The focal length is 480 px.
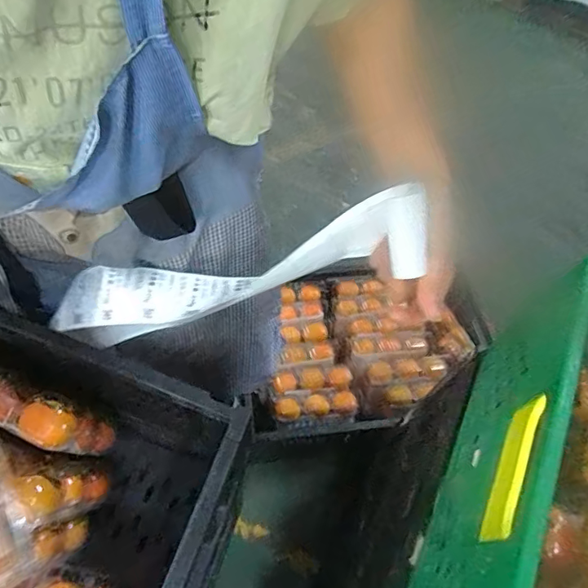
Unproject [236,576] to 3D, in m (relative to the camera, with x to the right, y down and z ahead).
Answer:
(-0.127, 0.607, 1.071)

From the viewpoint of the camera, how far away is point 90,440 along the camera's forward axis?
0.540 metres

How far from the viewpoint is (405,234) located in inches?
14.55

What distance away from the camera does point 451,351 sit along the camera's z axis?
1169 mm

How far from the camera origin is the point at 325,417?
1.063m

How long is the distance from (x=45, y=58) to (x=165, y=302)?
264mm

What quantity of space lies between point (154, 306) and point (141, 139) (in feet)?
0.651

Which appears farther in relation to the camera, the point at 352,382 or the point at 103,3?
the point at 352,382

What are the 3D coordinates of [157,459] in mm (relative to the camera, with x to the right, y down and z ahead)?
(-179, 214, 631)

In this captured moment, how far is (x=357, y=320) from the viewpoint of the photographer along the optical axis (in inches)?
47.01

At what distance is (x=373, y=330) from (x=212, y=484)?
801mm

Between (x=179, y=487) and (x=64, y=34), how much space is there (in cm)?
54.4

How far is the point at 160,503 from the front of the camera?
24.17 inches

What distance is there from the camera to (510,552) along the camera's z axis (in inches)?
13.74

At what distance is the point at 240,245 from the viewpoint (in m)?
0.518

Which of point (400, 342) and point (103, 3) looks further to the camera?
point (400, 342)

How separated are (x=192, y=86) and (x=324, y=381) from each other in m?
0.893

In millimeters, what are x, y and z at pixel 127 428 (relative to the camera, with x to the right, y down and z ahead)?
(-225, 179, 646)

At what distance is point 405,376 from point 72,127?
0.993 meters

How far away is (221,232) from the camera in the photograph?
48.7 cm

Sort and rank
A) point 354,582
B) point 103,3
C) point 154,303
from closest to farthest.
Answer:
point 103,3, point 154,303, point 354,582

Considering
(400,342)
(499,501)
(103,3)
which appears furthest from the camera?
(400,342)
